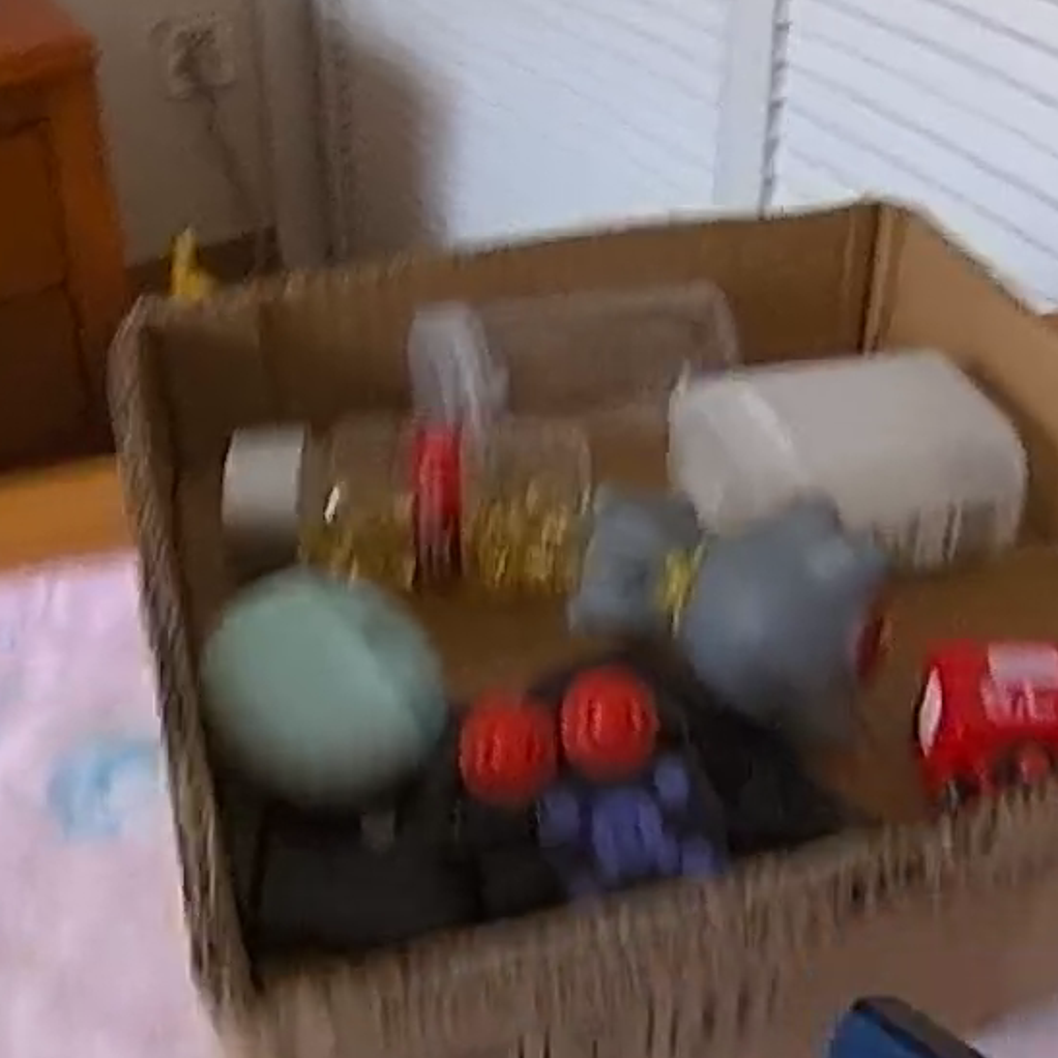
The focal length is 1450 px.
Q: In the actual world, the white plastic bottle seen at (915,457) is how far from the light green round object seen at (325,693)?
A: That's roughly 16.7 cm.
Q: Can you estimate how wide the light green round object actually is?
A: I'd put it at 5.5 cm.
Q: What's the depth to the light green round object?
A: It's 30.5 cm away.
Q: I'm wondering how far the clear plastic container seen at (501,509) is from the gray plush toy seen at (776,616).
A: About 7.5 cm.
